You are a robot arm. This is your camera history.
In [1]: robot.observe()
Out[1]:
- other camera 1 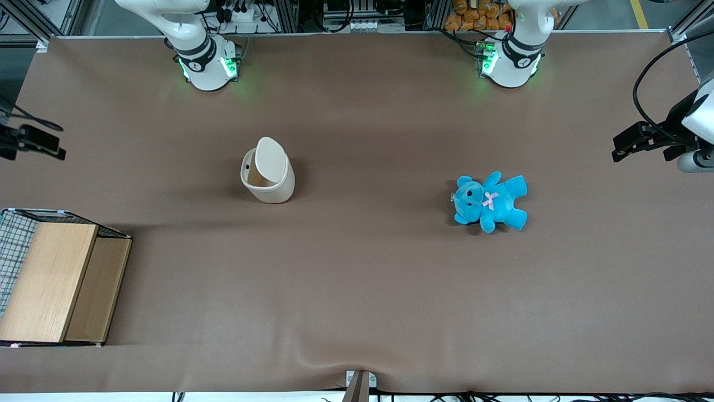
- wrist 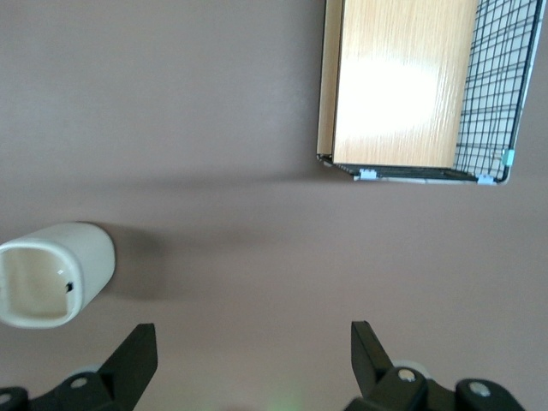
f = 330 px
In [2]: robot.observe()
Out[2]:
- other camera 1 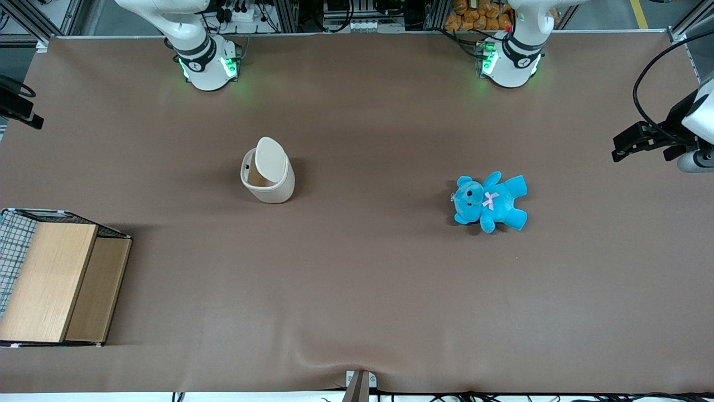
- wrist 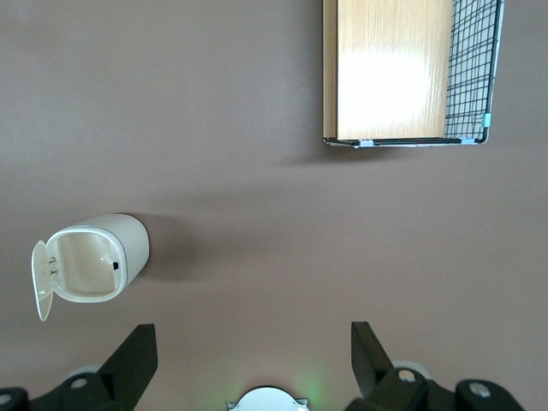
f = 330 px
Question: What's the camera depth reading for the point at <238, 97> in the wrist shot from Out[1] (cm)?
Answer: 54.8

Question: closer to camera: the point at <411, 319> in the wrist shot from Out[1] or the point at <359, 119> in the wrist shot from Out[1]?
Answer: point at <359, 119> in the wrist shot from Out[1]

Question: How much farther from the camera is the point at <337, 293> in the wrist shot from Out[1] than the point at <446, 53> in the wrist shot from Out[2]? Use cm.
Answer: 17.2

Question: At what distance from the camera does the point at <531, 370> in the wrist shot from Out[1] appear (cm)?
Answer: 67.7

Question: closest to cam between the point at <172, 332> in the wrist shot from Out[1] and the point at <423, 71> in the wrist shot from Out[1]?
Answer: point at <423, 71> in the wrist shot from Out[1]

